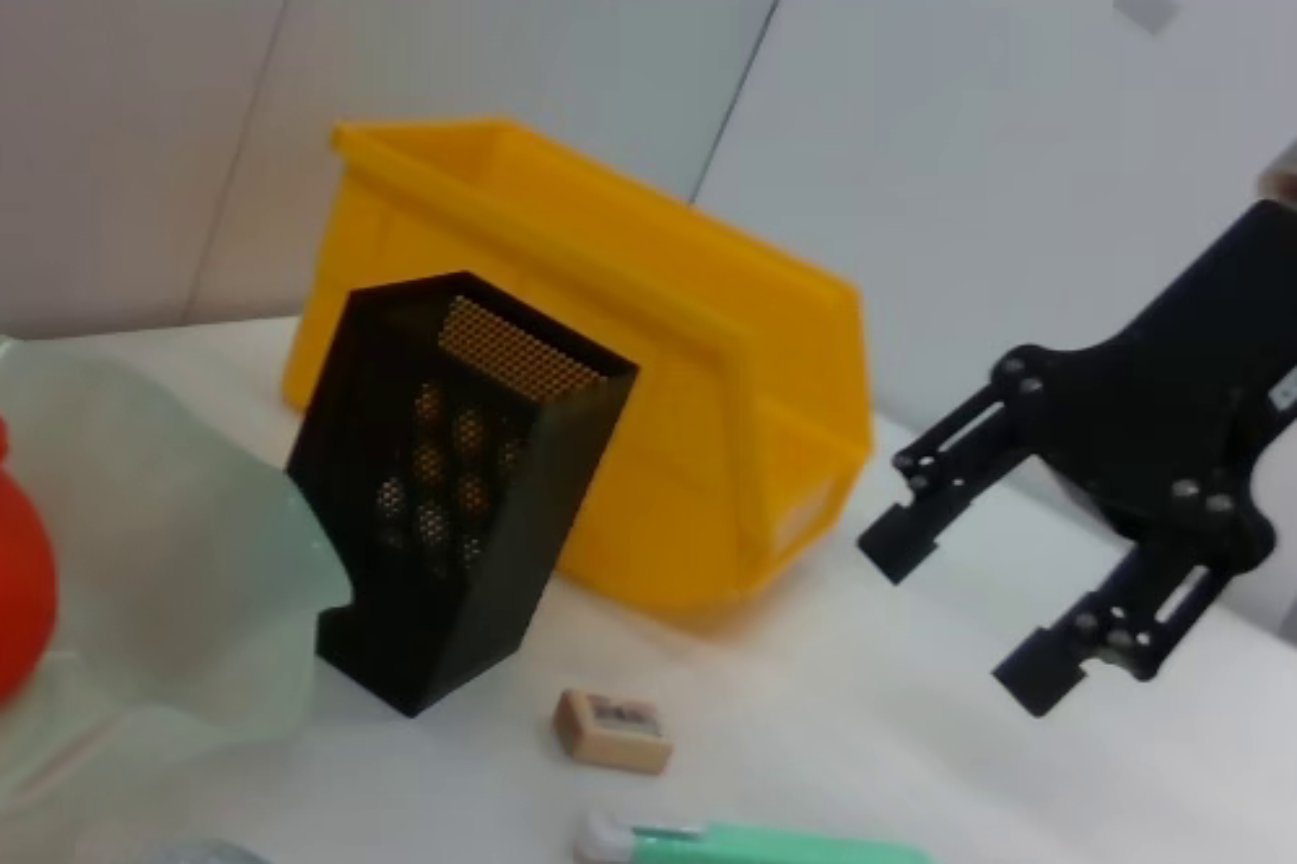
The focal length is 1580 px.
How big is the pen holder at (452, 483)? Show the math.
Real size ≈ 13.3 cm
Opposite edges: (345, 675), (510, 294)
Apparent size = √((510 - 345)² + (675 - 294)²) = 415 px
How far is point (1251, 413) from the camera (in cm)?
43.8
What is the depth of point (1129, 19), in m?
0.844
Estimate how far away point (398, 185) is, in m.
0.595
